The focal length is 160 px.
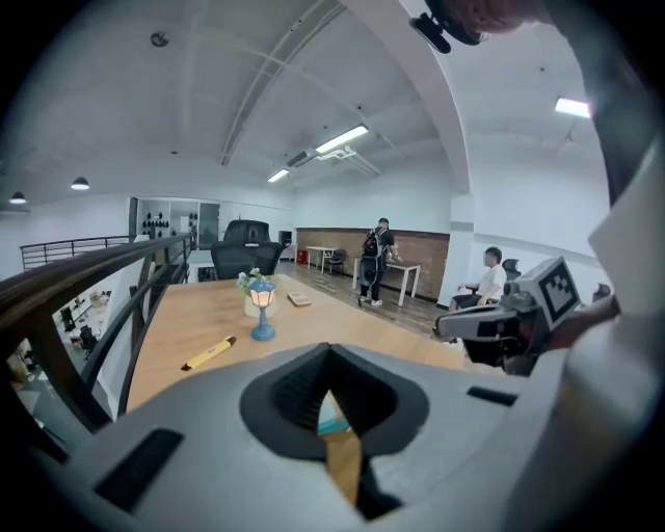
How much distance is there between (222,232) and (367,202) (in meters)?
4.64

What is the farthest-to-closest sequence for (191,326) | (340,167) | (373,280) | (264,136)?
1. (340,167)
2. (264,136)
3. (373,280)
4. (191,326)

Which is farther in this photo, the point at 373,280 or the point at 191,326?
the point at 373,280

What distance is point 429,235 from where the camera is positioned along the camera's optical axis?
9.435ft

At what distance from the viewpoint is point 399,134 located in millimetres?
2303

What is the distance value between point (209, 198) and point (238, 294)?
205.28 inches

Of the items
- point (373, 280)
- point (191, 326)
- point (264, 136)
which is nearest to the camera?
point (191, 326)

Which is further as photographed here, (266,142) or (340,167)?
(340,167)

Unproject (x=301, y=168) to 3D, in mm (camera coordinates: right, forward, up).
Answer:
(-841, 4255, 2938)

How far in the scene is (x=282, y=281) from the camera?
3.434 ft

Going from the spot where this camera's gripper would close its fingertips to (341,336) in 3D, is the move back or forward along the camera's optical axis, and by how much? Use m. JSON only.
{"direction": "forward", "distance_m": 0.378}

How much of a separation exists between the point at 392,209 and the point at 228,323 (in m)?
3.72

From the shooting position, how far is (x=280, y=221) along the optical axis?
228.22 inches

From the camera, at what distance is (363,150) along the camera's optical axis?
3016mm

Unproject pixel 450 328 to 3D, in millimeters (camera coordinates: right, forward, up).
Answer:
(155, 164, -82)

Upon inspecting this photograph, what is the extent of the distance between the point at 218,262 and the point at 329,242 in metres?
4.14

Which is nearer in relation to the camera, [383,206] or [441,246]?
[441,246]

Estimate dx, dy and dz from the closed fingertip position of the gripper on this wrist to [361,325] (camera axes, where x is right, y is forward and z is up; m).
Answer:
(0.110, 0.452, -0.174)

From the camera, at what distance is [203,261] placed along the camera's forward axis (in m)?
1.49

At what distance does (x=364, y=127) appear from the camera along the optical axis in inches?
75.29

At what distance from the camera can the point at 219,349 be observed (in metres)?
0.33

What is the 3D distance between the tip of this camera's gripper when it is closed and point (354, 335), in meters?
0.43

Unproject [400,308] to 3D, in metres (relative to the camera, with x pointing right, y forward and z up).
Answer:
(1.270, 2.611, -0.762)

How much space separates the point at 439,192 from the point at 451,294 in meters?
2.02

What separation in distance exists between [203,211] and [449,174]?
21.943 feet

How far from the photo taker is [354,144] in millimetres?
2855

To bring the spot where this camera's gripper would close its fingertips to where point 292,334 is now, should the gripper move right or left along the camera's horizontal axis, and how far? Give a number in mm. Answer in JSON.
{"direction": "left", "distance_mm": 128}
